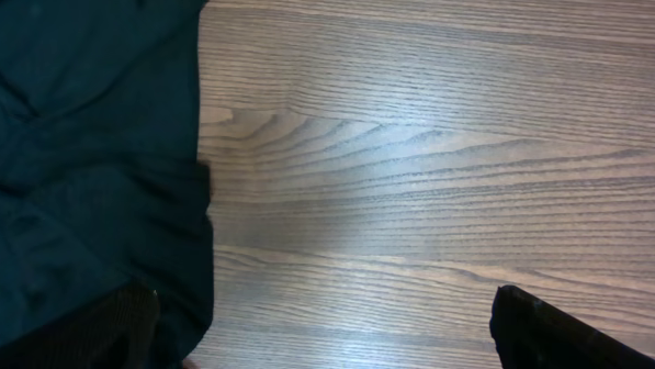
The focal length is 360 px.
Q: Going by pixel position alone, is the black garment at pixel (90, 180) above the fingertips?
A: Yes
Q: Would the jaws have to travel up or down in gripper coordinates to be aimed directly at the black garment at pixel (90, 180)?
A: Down
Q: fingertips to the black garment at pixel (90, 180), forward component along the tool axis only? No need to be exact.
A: 19 centimeters
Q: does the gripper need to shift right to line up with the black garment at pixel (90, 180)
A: No
